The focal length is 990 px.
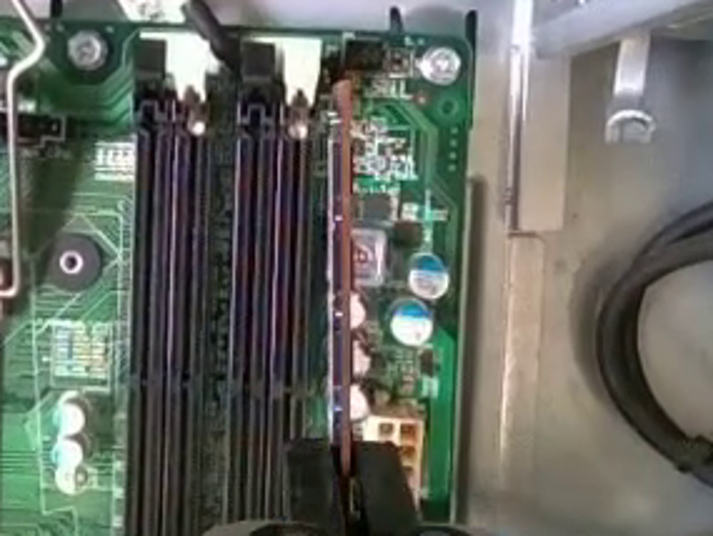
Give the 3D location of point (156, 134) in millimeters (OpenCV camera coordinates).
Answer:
(-40, -27, 194)

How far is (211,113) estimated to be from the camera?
0.193 m

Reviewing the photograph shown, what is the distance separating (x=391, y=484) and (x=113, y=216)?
0.087 meters

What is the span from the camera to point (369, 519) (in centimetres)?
13.3

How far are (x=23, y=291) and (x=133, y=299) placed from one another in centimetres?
2.4

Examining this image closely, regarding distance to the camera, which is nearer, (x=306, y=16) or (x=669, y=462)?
(x=306, y=16)

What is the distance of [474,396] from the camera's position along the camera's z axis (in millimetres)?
222

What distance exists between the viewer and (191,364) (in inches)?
7.85

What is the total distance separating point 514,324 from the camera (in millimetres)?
223

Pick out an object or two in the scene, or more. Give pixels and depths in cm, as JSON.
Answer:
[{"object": "motherboard", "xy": [61, 339], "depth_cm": 20.2}]

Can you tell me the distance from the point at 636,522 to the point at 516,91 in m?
0.101

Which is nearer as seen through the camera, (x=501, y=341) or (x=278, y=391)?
(x=278, y=391)

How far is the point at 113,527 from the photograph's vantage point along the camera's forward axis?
20.9 cm

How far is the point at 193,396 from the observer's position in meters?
0.200

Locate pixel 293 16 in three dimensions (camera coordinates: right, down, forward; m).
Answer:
(-0.014, -0.054, 0.208)

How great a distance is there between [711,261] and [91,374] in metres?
0.138

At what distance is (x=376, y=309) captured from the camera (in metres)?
0.202

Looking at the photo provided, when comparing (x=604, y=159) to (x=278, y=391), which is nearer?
(x=278, y=391)
